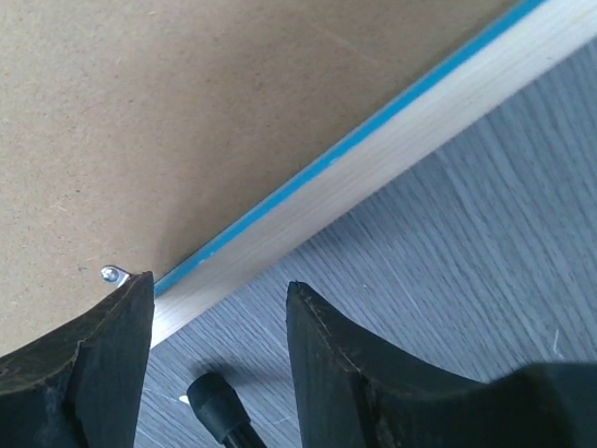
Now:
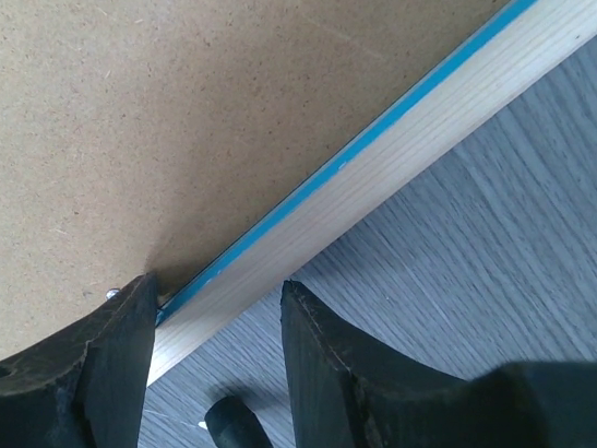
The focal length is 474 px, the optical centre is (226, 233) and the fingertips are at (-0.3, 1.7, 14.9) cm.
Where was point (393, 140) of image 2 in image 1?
[380, 141]
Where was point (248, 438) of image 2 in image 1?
[228, 411]
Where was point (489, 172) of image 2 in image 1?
[464, 174]
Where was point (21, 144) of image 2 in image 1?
[29, 122]
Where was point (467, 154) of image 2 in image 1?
[446, 156]
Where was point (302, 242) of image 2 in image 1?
[291, 229]
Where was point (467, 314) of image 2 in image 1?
[436, 303]
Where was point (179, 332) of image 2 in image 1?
[168, 310]
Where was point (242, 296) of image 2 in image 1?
[231, 279]
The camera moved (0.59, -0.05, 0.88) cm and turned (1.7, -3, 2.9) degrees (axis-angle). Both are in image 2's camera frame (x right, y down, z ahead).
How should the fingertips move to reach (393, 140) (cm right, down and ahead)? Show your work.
In image 1: (380, 141)
Lens distortion: small
With the camera's turn undone = (380, 141) rotated by (-1.7, 3, -2.9) degrees = (402, 146)
Disparity in x = 402 - 393 = 9 px, too small to triangulate
Depth ≈ 11.3 cm
Right of the camera = (x - centre x) · depth / focal length = (393 - 226) · 11.3 / 474 = 4.0 cm
Down from the camera = (y - centre y) · depth / focal length = (140 - 233) · 11.3 / 474 = -2.2 cm
From the fingertips = (right, down, depth) - fingertips = (4.0, -2.2, 11.3) - (-0.3, 1.7, 14.9) = (4.3, -3.9, -3.6) cm
Is that point where the fingertips would close? no
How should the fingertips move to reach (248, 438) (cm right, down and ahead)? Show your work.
In image 1: (228, 411)
Lens distortion: small
With the camera's turn undone = (228, 411) rotated by (-1.7, 3, -2.9) degrees = (263, 427)
Disparity in x = 263 - 248 = 15 px
Pixels from centre = 263 - 226 = 37 px
Depth = (focal length · move right - pixels from centre · move ahead) / disparity = (474 · 0.59 - 37 · 0.88) / 15 = (279.66 - 32.56) / 15 = 247.1 / 15 = 16.5 cm
Right of the camera = (x - centre x) · depth / focal length = (248 - 226) · 16.5 / 474 = 0.8 cm
Down from the camera = (y - centre y) · depth / focal length = (438 - 233) · 16.5 / 474 = 7.1 cm
From the fingertips = (right, down, depth) - fingertips = (0.8, 7.1, 16.5) - (-0.3, 1.7, 14.9) = (1.1, 5.4, 1.6) cm
Is that point where the fingertips would close? no
